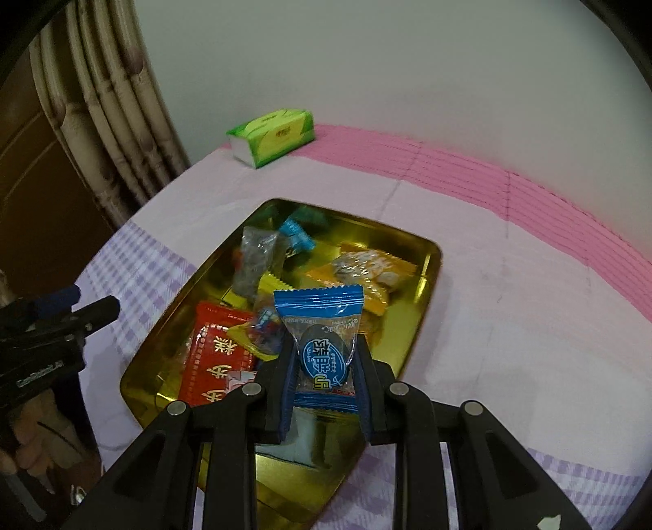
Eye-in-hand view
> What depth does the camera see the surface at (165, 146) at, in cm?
Approximately 79.0 cm.
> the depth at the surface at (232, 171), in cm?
About 40.2 cm from the camera.
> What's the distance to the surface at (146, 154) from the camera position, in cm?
It's 73.6 cm away.
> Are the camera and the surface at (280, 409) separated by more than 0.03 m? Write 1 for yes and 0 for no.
1
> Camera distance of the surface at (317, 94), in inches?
Depth: 16.7 in.
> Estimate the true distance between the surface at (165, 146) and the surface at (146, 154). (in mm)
90 mm or so.
